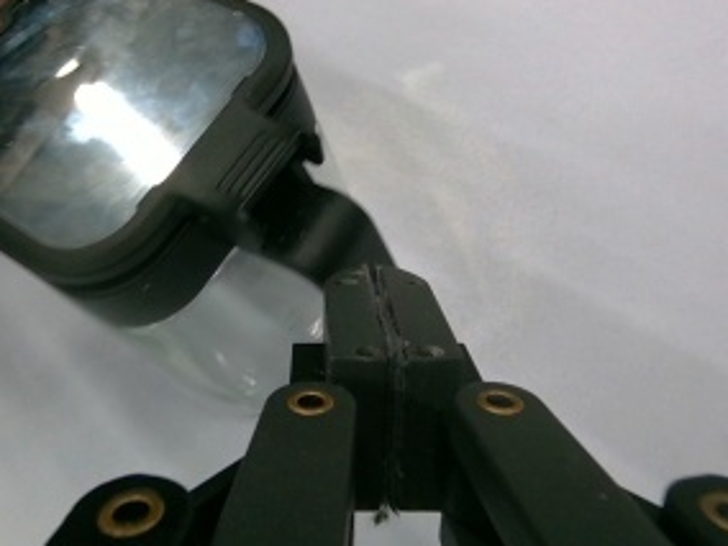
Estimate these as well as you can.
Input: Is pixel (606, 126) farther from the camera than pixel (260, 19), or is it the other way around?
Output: Pixel (606, 126).
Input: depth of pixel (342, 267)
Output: 10.8 centimetres.
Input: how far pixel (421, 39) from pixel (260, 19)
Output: 12.8 centimetres.
